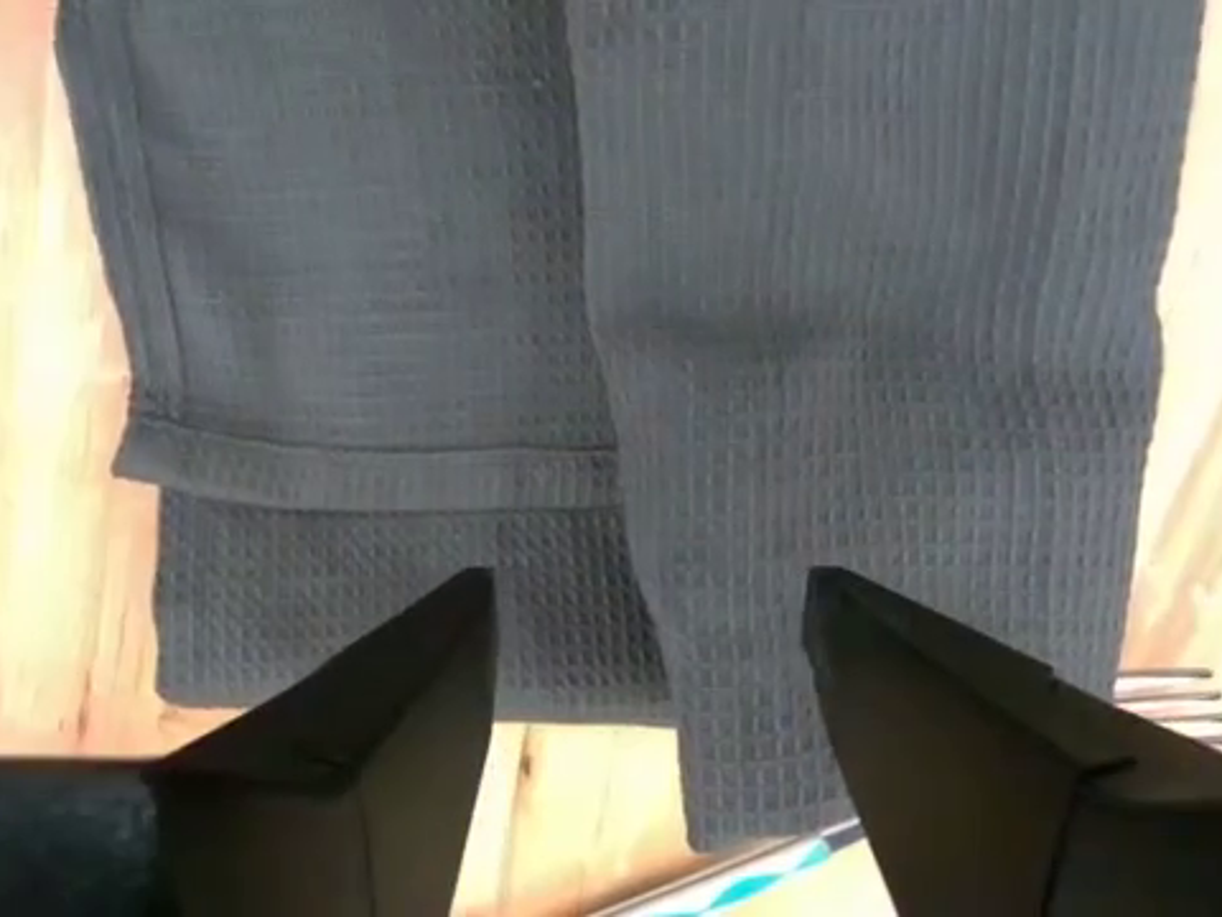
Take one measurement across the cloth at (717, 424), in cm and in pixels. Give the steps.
Actual size ≈ 21.9 cm
Endpoints: (131, 424), (1149, 424)
Apparent size = 1149 - 131 = 1018 px
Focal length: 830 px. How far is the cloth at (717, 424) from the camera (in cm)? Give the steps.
Depth = focal length · actual size / apparent size = 830 · 21.9 / 1018 = 17.9 cm
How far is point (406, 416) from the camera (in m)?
0.192
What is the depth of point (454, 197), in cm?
18.2
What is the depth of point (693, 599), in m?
0.164
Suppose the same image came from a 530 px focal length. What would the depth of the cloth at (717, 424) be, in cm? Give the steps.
Depth = focal length · actual size / apparent size = 530 · 21.9 / 1018 = 11.4 cm
